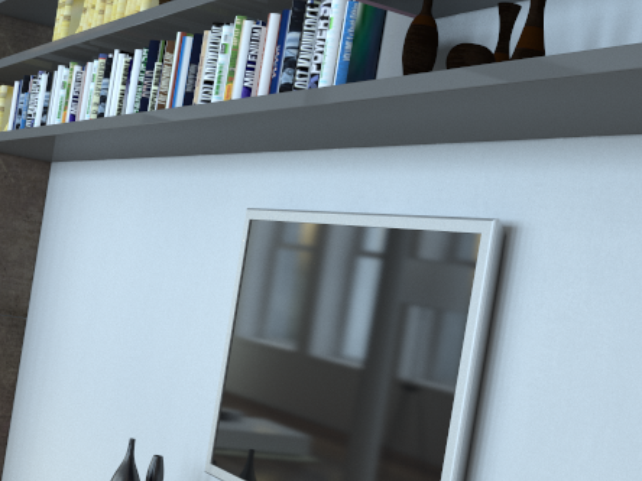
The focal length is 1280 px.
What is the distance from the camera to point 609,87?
2057 mm

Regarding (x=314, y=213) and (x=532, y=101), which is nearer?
(x=532, y=101)

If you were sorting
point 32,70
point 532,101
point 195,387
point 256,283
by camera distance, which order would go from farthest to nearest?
point 32,70
point 195,387
point 256,283
point 532,101

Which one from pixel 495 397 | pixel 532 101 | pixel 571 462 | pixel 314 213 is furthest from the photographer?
pixel 314 213

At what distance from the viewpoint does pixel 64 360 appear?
546cm

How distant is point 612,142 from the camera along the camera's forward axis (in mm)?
2530

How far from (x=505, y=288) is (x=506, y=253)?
8 centimetres

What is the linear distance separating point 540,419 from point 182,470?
186cm

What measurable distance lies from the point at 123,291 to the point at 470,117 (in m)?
2.59

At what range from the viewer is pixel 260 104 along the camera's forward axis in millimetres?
3070

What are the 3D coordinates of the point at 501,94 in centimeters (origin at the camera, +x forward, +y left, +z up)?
(229, -32, 26)

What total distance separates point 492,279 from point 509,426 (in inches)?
12.6

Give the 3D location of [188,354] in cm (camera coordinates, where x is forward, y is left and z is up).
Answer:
(427, 44, -38)

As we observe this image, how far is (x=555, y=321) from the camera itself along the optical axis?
2590mm

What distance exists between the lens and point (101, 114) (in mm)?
4334

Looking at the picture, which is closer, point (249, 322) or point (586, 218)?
point (586, 218)

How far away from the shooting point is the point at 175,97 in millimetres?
3717

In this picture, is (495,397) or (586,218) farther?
(495,397)

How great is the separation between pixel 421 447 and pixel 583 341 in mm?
519

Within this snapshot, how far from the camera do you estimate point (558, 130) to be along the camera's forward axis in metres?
2.59

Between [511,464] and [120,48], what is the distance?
2.41 metres

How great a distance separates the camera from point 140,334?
4696 mm

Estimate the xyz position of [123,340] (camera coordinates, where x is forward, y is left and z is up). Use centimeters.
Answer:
(485, 74, -38)
